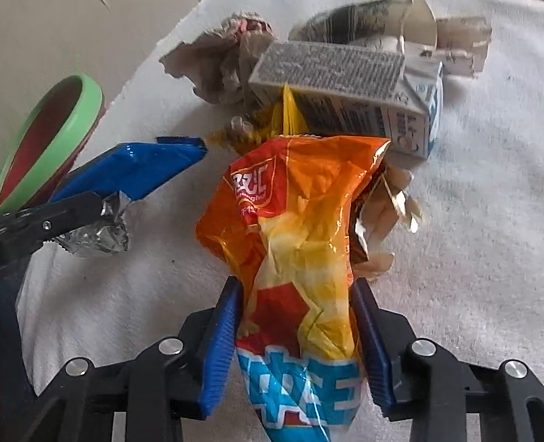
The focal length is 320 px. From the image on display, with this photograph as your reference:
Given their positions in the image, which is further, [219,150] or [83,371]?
[219,150]

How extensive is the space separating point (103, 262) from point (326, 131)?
19.8cm

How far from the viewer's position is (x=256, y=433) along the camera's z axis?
5.77 inches

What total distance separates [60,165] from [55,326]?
0.17 meters

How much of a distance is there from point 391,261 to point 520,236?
78 millimetres

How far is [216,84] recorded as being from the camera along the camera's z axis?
22.8cm

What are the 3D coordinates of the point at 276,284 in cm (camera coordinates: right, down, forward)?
(0.1, 1.9, 9.5)

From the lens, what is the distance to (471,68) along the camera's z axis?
16.1 centimetres

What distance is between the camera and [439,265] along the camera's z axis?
0.491ft

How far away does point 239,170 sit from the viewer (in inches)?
5.63

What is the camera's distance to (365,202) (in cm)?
15.7

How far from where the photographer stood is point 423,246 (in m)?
0.16

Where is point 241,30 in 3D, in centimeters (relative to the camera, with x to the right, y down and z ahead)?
(-2.4, -13.3, 19.5)

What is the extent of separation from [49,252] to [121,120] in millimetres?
157

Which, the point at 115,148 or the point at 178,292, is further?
the point at 178,292

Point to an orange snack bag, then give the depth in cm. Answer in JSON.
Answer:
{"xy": [290, 222], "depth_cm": 10.9}

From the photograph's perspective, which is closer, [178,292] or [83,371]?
[83,371]

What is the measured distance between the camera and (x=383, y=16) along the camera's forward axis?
6.34 inches
